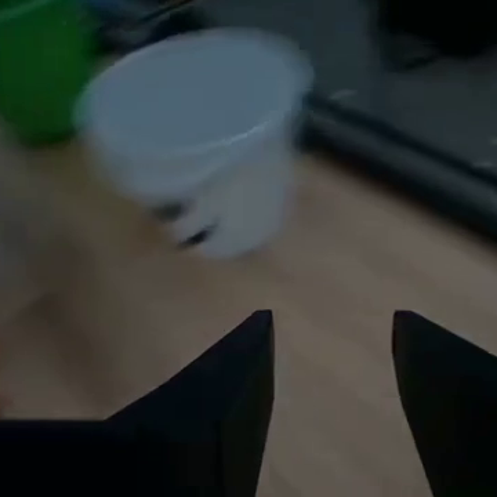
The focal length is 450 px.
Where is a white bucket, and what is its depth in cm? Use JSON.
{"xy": [195, 124], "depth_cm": 36.6}
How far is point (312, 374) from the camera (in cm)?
28.6
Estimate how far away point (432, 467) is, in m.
0.08
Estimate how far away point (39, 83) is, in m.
0.42
